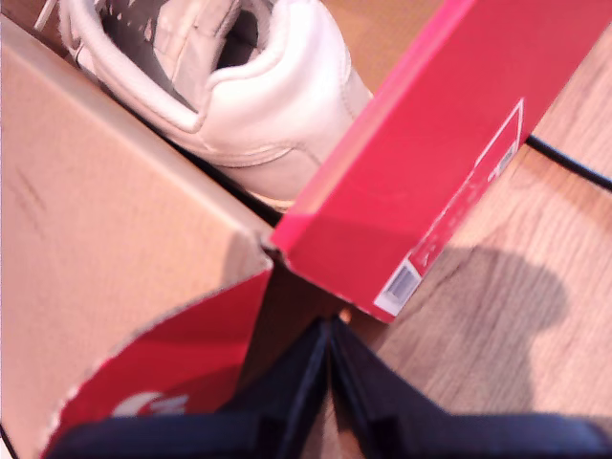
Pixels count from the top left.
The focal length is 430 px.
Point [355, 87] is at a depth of 152 mm.
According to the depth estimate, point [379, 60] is 232 mm from the camera.
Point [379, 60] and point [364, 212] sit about 162 mm from each other.
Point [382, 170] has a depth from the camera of 95 mm.
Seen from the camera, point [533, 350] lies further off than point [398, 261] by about 28 mm.
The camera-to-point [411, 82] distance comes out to 85 mm.
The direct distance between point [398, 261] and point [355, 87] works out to 63 mm.
